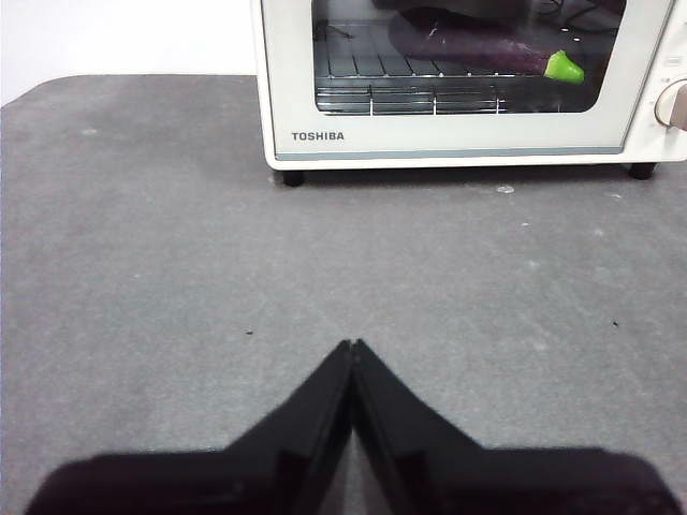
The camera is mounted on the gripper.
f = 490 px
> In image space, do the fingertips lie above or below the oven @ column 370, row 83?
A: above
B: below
B: below
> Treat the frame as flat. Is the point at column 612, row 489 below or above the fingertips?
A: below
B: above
A: below
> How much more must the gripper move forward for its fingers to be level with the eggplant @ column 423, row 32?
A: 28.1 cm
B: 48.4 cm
A: 28.1 cm
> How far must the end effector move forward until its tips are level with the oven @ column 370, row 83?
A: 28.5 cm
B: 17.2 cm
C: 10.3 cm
A: 28.5 cm
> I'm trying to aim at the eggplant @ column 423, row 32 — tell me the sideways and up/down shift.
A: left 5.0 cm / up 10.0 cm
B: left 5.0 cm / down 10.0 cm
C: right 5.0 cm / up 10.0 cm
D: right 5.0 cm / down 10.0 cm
C: right 5.0 cm / up 10.0 cm
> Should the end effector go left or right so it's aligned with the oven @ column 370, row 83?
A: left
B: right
B: right
